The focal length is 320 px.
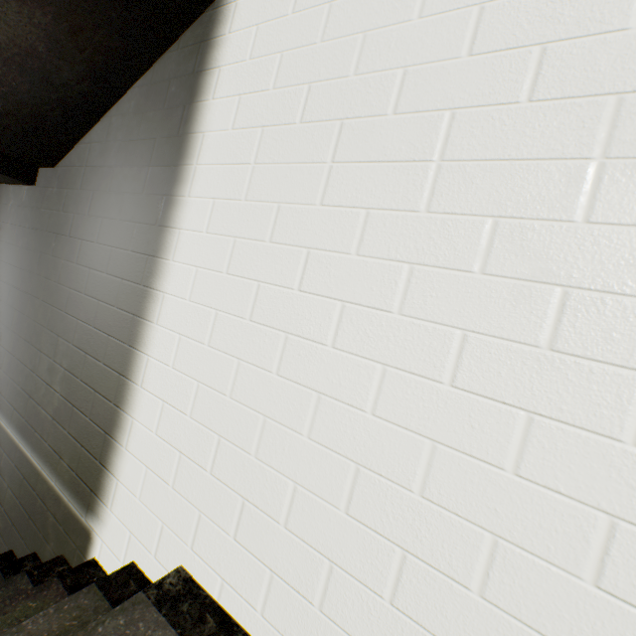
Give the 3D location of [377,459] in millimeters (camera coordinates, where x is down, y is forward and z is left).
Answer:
(446, 1001, -186)

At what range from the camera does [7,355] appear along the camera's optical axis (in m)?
2.54

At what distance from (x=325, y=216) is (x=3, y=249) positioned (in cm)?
328

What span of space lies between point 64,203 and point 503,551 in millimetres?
3122

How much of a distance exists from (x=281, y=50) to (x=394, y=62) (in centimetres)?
58

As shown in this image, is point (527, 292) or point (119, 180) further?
point (119, 180)

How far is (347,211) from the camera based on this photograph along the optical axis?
1.15 m

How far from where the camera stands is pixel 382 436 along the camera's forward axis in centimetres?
100

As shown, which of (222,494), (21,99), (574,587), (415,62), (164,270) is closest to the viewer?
(574,587)

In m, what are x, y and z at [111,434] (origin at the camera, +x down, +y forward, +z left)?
(0.63, 1.72, 1.12)

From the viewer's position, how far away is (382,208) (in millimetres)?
1083

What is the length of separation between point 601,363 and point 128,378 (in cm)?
195

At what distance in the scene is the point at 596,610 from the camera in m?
0.72

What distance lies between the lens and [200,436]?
1393 millimetres

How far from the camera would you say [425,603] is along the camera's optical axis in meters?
0.89

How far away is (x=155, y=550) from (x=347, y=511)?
1036 mm

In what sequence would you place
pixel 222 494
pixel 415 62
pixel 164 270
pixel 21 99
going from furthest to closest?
pixel 21 99
pixel 164 270
pixel 222 494
pixel 415 62

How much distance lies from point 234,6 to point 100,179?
1293mm

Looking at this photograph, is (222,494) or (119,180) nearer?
(222,494)

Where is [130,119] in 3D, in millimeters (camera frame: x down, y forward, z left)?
(-1232, 1976, 1164)

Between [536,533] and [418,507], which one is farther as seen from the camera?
[418,507]

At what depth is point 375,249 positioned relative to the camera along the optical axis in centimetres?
108

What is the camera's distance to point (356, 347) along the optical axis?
108 cm
